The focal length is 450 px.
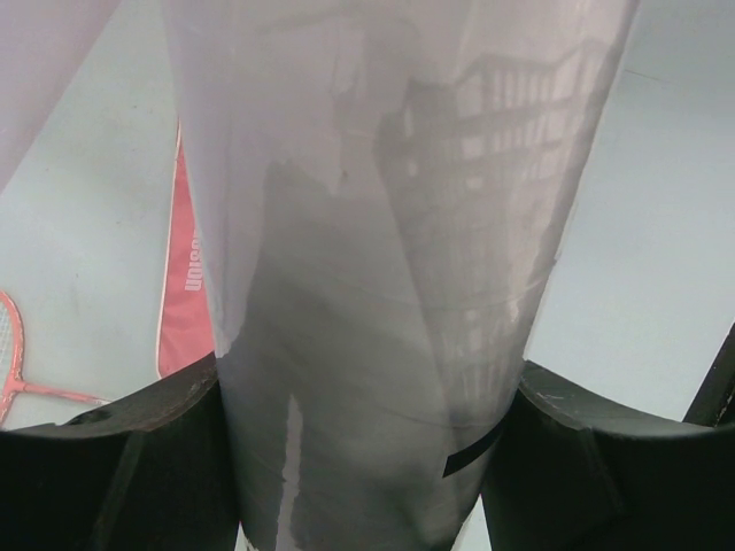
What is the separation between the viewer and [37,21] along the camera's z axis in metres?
0.505

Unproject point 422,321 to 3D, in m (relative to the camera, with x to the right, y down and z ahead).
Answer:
(0.007, 0.006, 0.066)

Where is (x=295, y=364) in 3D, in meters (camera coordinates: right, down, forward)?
(-0.012, 0.014, 0.072)

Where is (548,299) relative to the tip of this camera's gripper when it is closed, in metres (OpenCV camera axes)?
(0.118, -0.005, 0.145)

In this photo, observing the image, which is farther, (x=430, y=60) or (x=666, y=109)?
(x=666, y=109)

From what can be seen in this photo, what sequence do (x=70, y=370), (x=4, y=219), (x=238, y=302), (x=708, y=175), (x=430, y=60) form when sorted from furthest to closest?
(x=4, y=219) > (x=70, y=370) > (x=708, y=175) > (x=238, y=302) > (x=430, y=60)

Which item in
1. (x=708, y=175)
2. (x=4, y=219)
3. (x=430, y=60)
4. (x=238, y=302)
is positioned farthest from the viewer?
(x=4, y=219)

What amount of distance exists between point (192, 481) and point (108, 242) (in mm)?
445

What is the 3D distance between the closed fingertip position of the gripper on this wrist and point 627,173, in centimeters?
24.3

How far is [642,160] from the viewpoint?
29.5 cm

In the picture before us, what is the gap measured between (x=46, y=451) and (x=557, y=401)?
0.077 m

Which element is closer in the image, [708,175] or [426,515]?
[426,515]

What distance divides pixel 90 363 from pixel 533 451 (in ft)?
1.487

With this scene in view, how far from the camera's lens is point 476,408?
8.0cm

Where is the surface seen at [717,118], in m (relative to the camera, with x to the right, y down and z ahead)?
(0.222, -0.103, 0.285)

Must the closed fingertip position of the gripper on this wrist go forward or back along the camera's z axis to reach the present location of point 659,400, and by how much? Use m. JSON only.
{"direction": "forward", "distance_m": 0.111}

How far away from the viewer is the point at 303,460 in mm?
81

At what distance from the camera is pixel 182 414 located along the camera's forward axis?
0.253 feet

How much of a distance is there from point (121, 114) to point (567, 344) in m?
0.509

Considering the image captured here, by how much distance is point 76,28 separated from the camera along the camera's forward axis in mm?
536

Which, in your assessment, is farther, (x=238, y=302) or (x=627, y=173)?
(x=627, y=173)

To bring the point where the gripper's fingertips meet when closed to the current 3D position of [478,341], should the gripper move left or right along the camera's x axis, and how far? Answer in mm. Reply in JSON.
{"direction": "right", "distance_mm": 19}

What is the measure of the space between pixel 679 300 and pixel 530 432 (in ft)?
0.798

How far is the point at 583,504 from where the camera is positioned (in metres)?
0.065

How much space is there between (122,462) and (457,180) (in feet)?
0.187

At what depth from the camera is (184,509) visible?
0.078 meters

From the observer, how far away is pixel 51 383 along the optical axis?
0.433 meters
